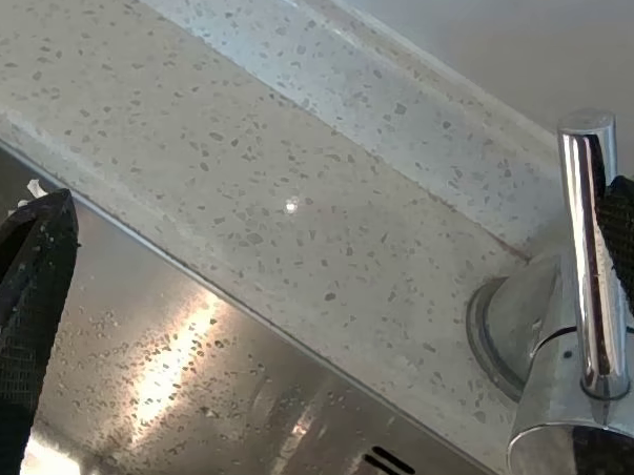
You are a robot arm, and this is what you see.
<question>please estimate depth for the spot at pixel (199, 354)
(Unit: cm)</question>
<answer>27.4 cm</answer>
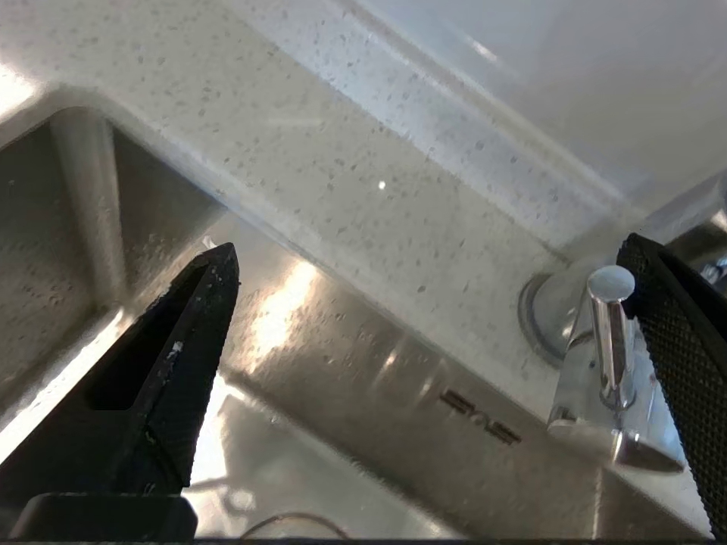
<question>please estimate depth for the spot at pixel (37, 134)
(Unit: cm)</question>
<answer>22.6 cm</answer>
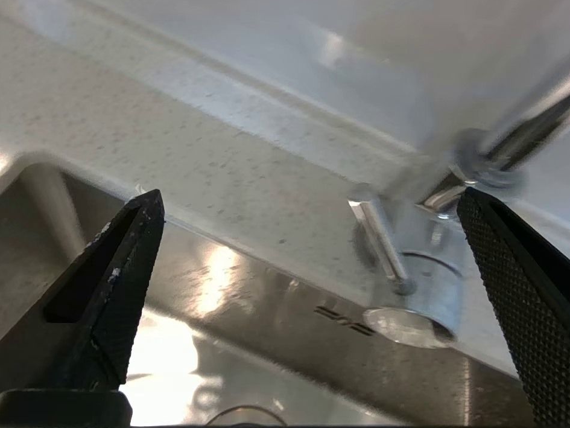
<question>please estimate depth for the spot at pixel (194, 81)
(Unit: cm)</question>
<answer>29.4 cm</answer>
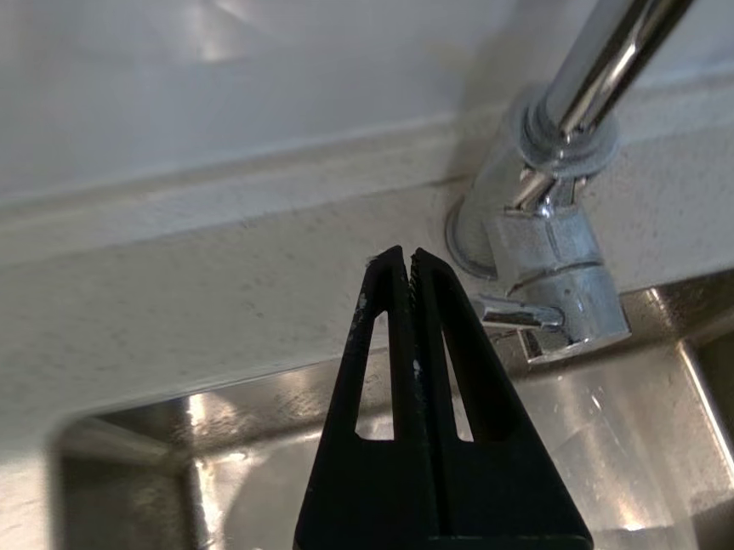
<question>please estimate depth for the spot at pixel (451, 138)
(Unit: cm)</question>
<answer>30.7 cm</answer>
